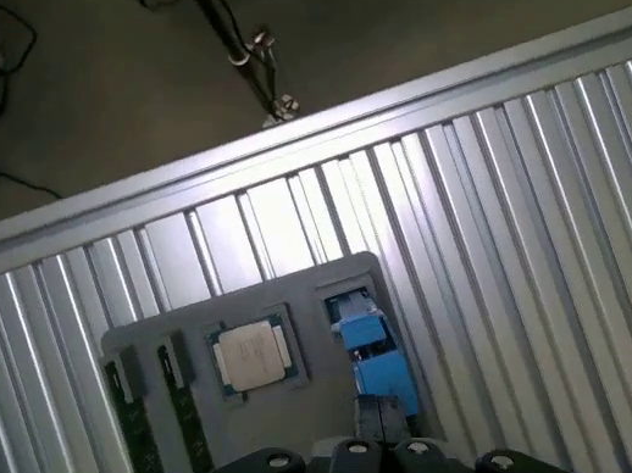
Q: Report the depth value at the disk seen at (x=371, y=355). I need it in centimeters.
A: 18.8 cm
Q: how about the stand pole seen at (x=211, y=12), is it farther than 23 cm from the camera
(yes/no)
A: yes
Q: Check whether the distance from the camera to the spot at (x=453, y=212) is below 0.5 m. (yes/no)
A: yes
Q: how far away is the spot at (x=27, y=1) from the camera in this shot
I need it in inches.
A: 48.5 in
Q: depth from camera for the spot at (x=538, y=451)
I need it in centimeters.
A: 33.6 cm
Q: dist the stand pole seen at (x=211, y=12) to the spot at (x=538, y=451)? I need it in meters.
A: 0.427 m
